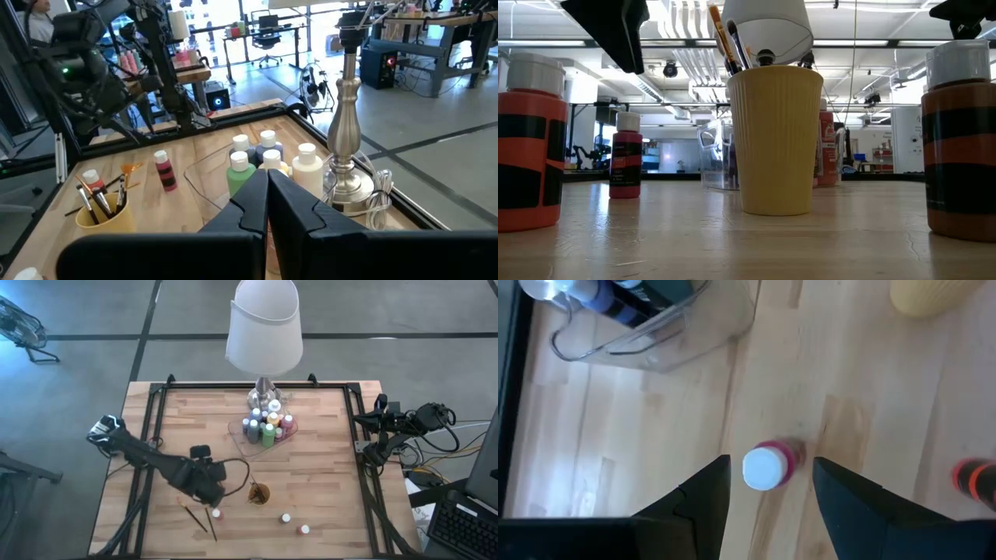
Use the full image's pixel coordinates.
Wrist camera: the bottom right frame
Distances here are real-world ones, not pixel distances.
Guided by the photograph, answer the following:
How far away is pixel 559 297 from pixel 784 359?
1.015ft

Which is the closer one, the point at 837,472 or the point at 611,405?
the point at 837,472

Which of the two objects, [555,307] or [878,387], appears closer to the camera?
[878,387]

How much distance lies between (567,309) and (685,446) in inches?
10.51

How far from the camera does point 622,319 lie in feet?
0.87

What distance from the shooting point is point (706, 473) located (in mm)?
85

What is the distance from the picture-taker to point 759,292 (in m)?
0.27

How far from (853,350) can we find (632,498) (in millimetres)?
305

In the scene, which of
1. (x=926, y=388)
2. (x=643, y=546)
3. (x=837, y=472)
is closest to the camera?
(x=643, y=546)

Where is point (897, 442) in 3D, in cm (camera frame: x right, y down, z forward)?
(13.1, 1.7, 22.0)

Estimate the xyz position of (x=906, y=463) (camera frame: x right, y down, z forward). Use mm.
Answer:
(137, 36, 218)

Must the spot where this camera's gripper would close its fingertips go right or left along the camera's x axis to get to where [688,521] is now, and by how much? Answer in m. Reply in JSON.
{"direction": "left", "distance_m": 0.024}

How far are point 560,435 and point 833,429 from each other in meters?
0.37

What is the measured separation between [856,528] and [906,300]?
0.681 ft

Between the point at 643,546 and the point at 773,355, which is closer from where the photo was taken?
the point at 643,546

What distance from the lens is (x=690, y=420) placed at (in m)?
0.29

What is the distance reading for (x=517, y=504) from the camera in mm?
384

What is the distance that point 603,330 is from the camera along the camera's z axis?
13.24 inches

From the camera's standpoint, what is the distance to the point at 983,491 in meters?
0.16

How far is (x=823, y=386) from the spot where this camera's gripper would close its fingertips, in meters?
0.16

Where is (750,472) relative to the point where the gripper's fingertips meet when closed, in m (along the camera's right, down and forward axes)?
(-0.009, 0.013, 0.052)

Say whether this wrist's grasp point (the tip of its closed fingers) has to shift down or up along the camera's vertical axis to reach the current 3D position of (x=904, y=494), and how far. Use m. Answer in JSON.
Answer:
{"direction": "down", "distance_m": 0.044}

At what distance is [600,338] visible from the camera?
338 mm

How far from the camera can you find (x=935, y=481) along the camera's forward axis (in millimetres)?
211

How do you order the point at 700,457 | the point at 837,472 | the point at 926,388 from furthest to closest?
the point at 700,457 → the point at 926,388 → the point at 837,472

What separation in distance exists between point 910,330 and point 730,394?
0.586ft

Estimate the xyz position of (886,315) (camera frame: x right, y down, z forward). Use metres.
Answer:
(0.124, -0.097, 0.225)
